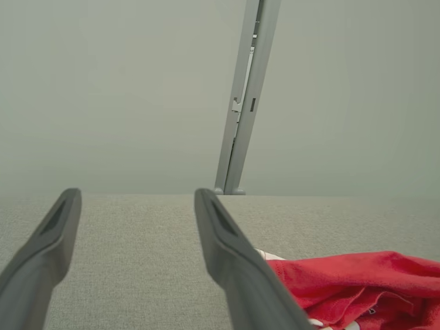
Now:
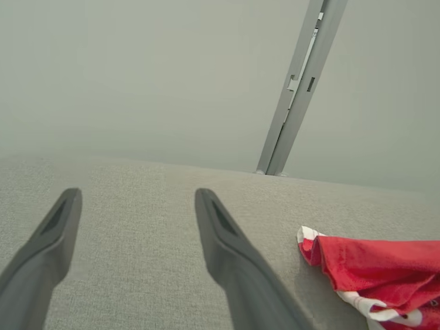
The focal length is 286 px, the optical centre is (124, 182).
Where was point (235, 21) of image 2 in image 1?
[176, 53]
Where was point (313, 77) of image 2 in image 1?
[254, 98]
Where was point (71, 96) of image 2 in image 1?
[26, 133]
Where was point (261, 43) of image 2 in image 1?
[202, 71]
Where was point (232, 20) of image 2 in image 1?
[172, 52]
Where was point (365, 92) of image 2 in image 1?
[301, 107]
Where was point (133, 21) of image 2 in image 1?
[80, 59]
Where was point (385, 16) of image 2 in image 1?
[308, 39]
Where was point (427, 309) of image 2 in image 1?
[364, 320]
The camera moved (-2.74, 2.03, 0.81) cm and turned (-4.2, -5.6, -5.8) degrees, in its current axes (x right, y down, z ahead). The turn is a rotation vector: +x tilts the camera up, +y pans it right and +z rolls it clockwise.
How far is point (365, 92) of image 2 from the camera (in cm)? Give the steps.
Same point in image 1: (301, 107)
Lens distortion: too large to triangulate
Depth by eye ≈ 66.9 cm
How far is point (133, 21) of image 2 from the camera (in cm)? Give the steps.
Same point in image 1: (80, 59)
Lens distortion: small
With the camera's turn undone = (80, 59) rotated by (4.2, 5.6, 5.8) degrees = (121, 32)
Disparity in x = 121 - 133 = -12 px
Pixels from centre = 121 - 124 = -3 px
Depth = (focal length × move right - pixels from centre × move ahead) / disparity = (286 × (-2.74) - (-3) × 0.81) / (-12) = (-783.64 - (-2.43)) / (-12) = -781.21 / (-12) = 65.1 cm
